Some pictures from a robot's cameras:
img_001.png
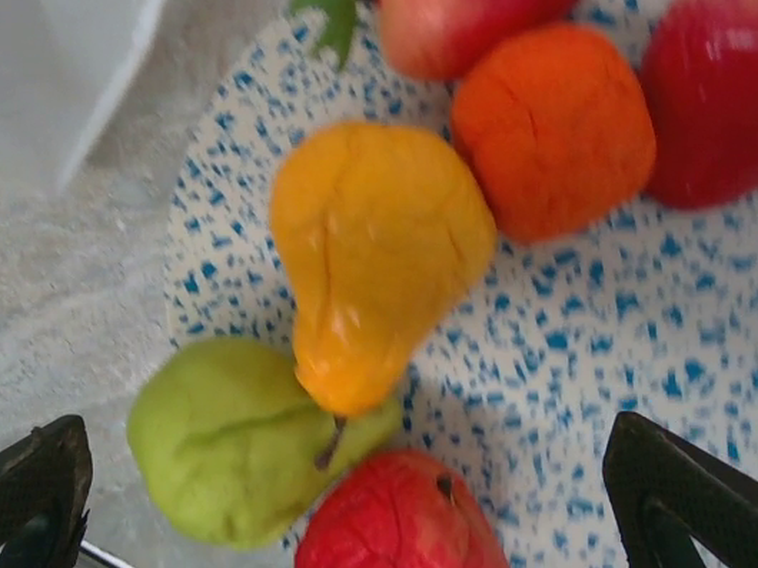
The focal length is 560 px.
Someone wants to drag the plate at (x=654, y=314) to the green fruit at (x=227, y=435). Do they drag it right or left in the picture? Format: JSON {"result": "left"}
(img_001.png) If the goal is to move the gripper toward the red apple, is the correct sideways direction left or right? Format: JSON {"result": "right"}
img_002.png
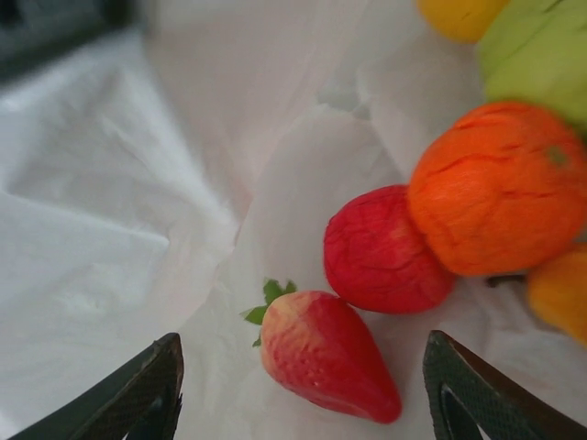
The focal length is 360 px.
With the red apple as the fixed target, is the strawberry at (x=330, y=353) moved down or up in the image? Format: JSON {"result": "up"}
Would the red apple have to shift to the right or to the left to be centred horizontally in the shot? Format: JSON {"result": "left"}
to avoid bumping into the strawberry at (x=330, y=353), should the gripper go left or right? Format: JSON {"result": "left"}
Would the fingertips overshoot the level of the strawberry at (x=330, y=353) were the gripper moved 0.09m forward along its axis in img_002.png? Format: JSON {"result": true}
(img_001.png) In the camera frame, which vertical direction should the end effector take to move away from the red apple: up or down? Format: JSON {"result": "down"}
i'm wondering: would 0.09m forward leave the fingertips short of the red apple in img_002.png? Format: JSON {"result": false}
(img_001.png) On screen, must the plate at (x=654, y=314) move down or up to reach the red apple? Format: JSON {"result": "up"}
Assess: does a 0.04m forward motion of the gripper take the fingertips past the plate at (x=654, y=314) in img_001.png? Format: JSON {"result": false}
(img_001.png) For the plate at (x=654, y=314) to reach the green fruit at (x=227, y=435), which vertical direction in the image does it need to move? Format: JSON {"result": "down"}
